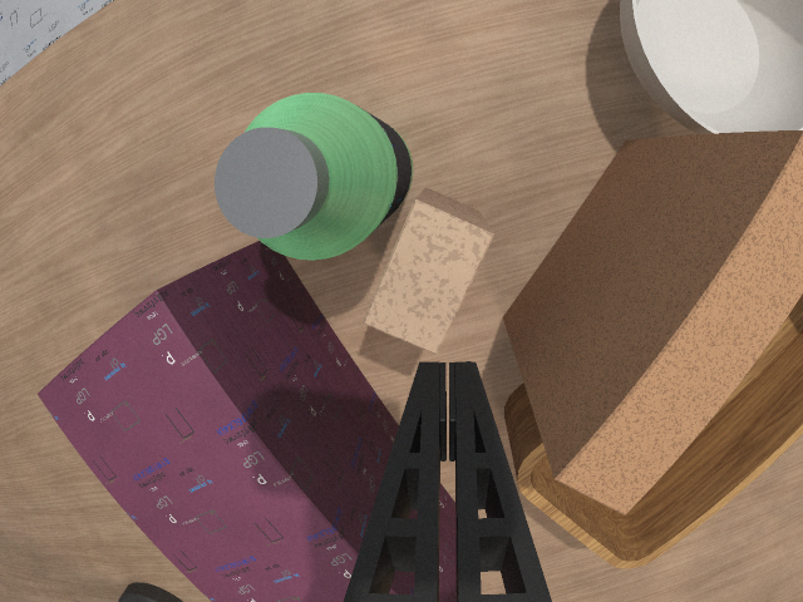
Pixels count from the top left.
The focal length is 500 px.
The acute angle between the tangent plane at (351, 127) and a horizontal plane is 60 deg.
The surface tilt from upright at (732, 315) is 90 deg.
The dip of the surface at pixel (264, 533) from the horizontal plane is 0 deg.
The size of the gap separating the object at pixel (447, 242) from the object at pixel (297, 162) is 0.7 centimetres.
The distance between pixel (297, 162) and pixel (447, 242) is 7.4 centimetres.
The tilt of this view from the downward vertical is 17 deg.
